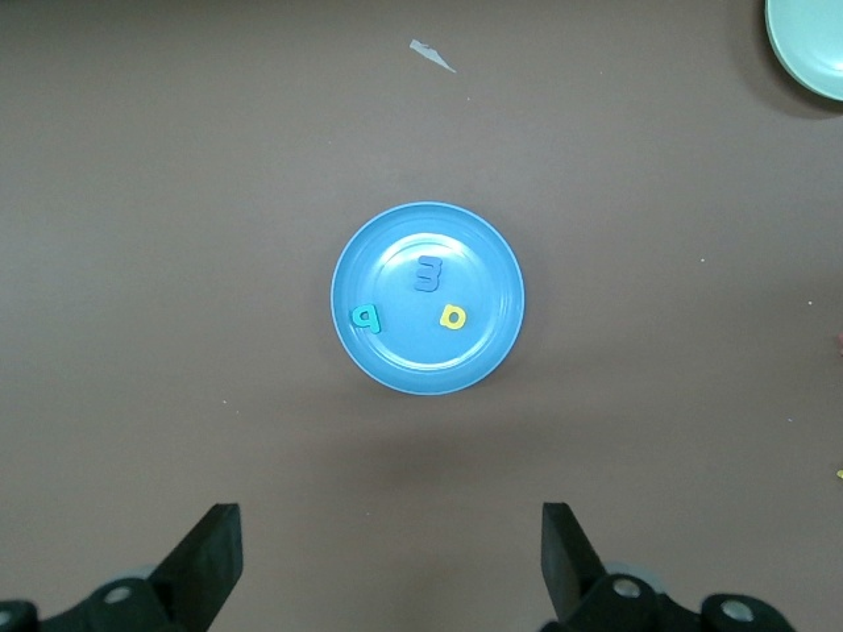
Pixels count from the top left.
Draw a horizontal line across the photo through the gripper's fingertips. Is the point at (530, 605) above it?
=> No.
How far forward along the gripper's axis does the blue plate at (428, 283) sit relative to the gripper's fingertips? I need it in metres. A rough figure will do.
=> Around 0.38 metres.
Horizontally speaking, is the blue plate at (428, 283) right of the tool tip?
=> Yes.
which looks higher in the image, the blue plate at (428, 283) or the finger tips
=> The blue plate at (428, 283).
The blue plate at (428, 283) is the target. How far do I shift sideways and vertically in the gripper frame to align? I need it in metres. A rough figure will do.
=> 0.01 metres right and 0.07 metres up.
